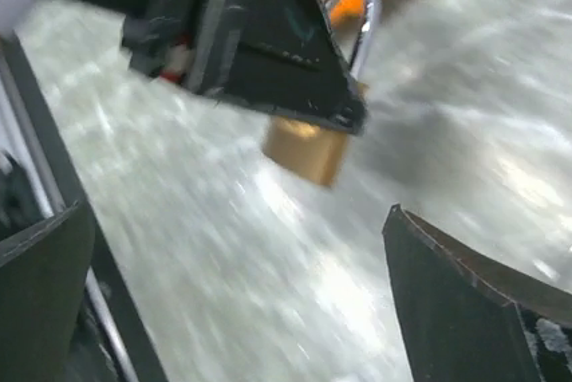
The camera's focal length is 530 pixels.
<question>Fingertips to the padlock, what's the distance (m)? A rough figure will do. Format: JSON</question>
<answer>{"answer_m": 0.11}</answer>
